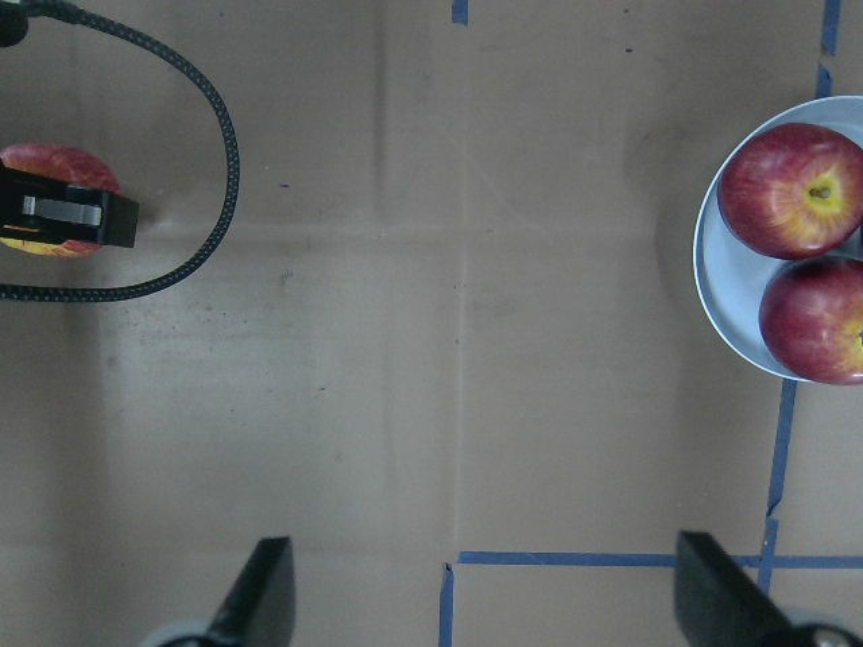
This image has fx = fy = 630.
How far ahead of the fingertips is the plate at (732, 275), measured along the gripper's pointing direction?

25.6cm.

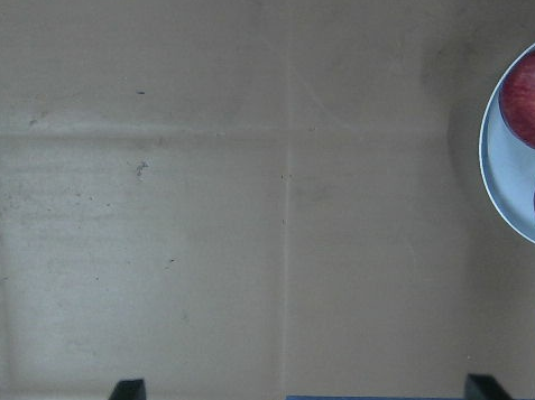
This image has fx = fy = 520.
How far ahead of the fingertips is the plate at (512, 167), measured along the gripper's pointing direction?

25.7cm.

